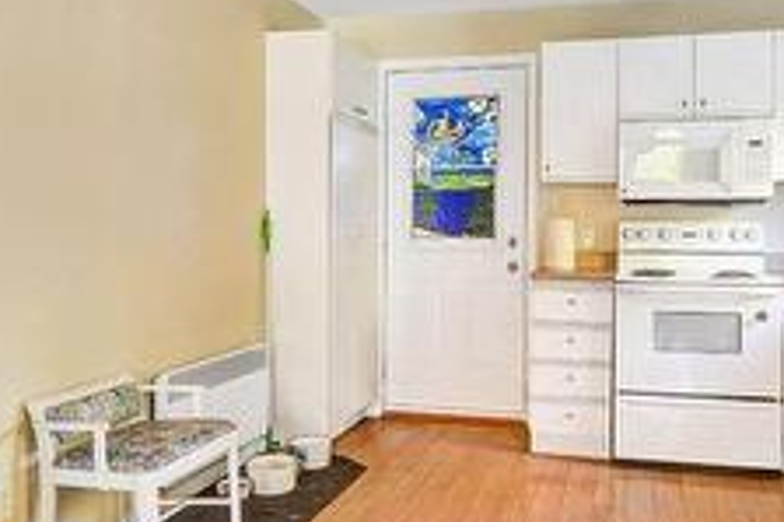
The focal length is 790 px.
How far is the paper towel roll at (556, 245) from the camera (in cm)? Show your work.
Edge pixels: (559, 216), (558, 274)
Physical size ~ 31.8 cm
Apparent size = sqrt((559 - 558)**2 + (274 - 216)**2) = 58 px
Depth = focal length * physical size / apparent size = 790 * 31.8 / 58 = 433.1 cm
